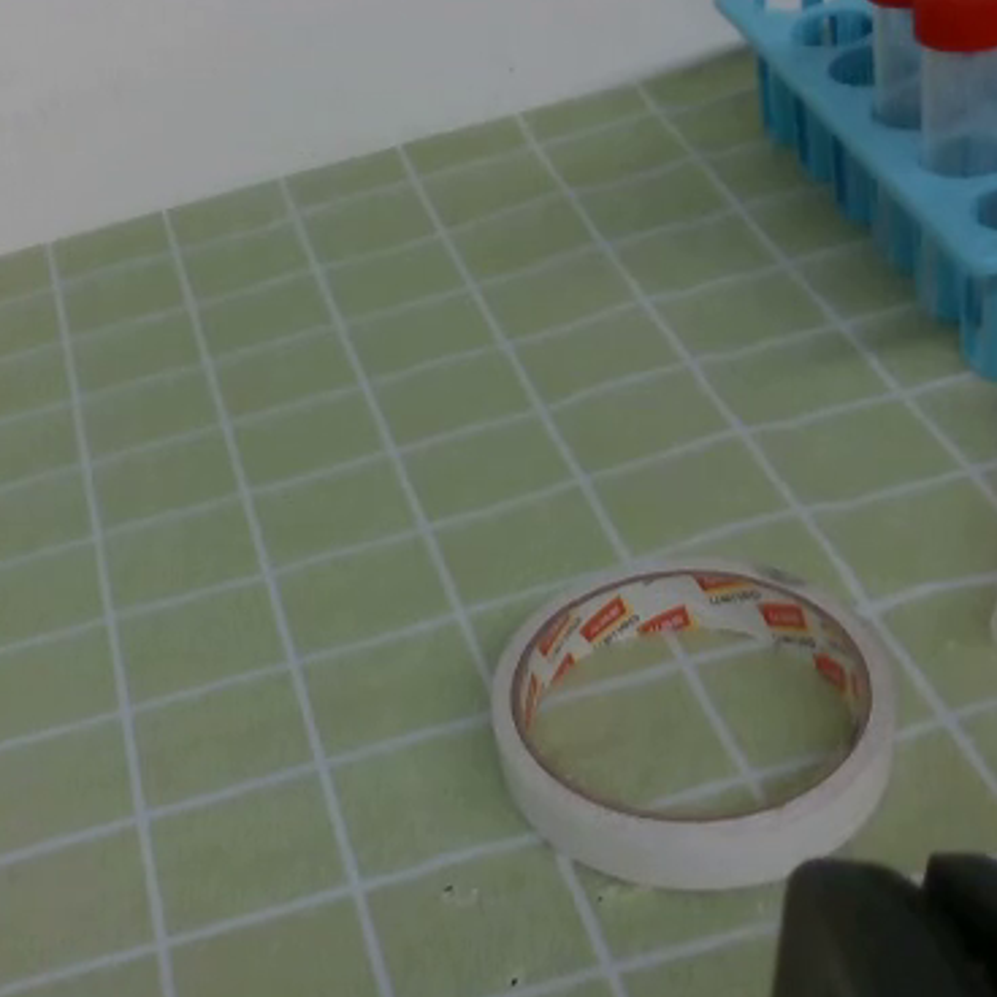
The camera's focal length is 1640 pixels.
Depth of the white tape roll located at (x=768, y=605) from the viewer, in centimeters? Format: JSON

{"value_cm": 43.4}

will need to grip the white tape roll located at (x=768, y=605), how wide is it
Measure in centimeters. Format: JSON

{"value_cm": 9.3}

